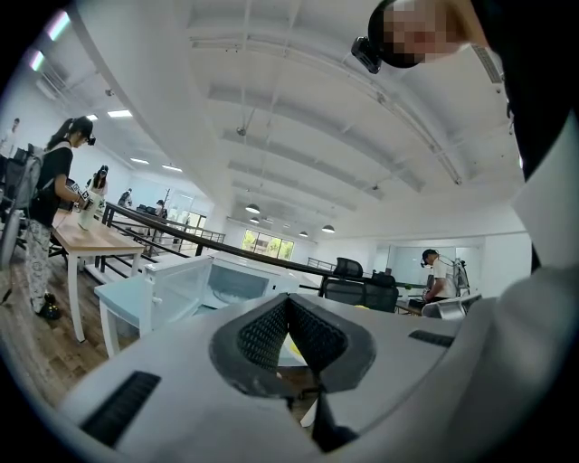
Of pixel <176, 207> and pixel <203, 165>, the more remote from the camera is pixel <176, 207>.
As the crow flies, pixel <176, 207> to pixel <330, 222> is six hundred seventy-two centimetres.
Seen from the camera, of pixel <327, 190> and pixel <241, 286> the further one is pixel <327, 190>.
The straight-line distance between pixel <403, 307> and pixel <327, 190> is four hundred twenty-six centimetres.
The z-distance from the camera to pixel <231, 233> is five hundred seventy-three centimetres.
